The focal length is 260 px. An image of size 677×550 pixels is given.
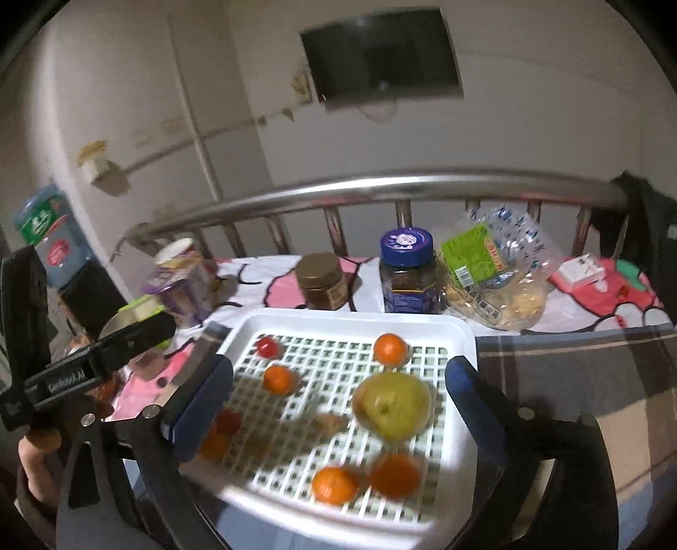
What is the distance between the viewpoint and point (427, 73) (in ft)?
3.03

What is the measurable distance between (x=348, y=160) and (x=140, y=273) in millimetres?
1266

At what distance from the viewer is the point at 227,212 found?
570mm

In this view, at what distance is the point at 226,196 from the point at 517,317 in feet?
4.63

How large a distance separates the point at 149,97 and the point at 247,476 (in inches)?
53.10

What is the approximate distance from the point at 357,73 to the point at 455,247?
1268mm

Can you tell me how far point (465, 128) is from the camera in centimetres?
109.8

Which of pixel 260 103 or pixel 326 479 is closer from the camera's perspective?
pixel 326 479

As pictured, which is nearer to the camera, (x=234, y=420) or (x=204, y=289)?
(x=234, y=420)

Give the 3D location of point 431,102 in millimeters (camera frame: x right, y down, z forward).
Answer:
(506, -957, 1069)

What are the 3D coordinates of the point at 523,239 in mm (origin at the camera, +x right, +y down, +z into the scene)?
(218, -50, 243)

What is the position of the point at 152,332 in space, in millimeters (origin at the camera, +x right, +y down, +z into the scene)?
(-117, 32, 134)

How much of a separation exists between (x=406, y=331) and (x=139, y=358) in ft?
1.38

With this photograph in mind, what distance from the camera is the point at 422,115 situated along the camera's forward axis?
1.14m

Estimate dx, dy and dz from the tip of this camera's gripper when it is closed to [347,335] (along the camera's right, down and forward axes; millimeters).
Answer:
(13, 32, 203)

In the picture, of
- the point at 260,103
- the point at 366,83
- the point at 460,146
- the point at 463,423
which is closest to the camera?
the point at 463,423

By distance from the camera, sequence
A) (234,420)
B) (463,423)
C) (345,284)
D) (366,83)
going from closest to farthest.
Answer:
(463,423) → (234,420) → (345,284) → (366,83)

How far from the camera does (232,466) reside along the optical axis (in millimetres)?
211

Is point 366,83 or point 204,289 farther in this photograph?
point 366,83

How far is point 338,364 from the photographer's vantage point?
1.009 feet

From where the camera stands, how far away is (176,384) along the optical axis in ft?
1.04

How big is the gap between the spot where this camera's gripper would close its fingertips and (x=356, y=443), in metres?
0.15

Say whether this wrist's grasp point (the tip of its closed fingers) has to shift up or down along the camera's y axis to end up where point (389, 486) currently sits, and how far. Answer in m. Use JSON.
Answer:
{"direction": "down", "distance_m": 0.120}

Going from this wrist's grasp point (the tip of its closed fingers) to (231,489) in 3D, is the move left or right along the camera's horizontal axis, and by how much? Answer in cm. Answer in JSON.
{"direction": "left", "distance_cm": 9.9}

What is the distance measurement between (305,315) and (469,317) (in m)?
0.22

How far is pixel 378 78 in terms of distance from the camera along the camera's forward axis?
1013 millimetres

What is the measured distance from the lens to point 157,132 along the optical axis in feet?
2.62
